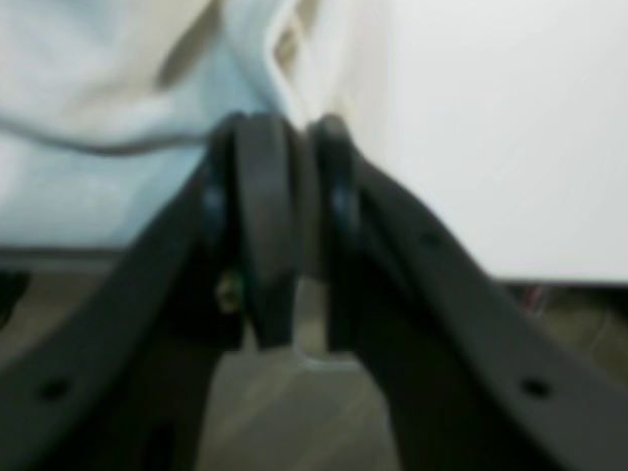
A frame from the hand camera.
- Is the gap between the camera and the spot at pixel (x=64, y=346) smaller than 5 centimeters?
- No
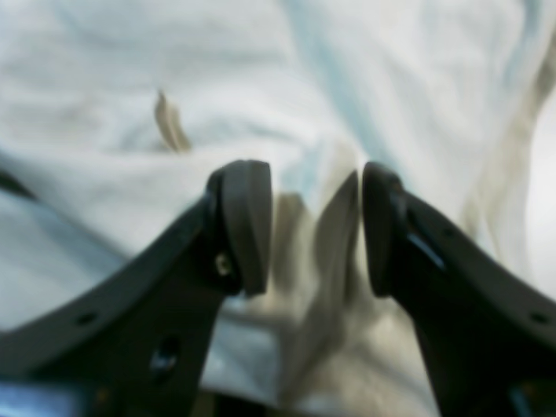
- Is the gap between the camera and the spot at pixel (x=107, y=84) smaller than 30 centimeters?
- Yes
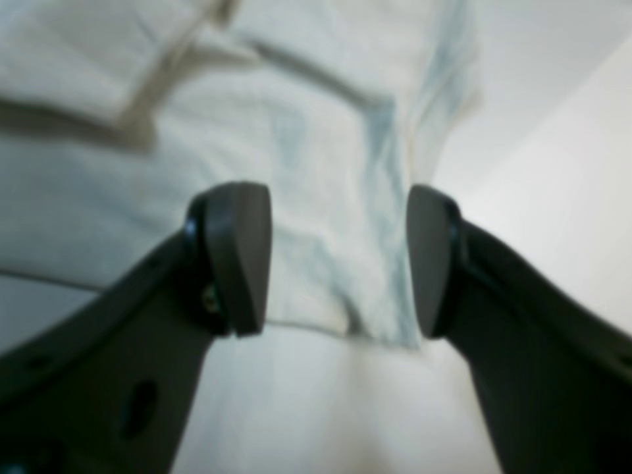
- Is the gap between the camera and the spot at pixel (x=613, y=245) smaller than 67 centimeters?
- Yes
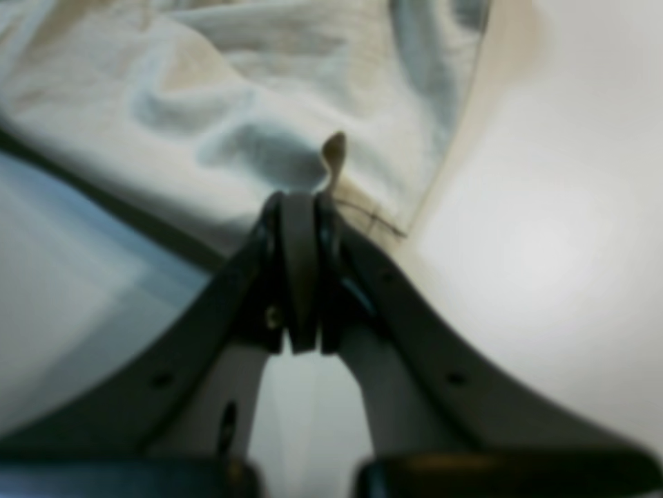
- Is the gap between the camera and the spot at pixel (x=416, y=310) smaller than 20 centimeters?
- Yes
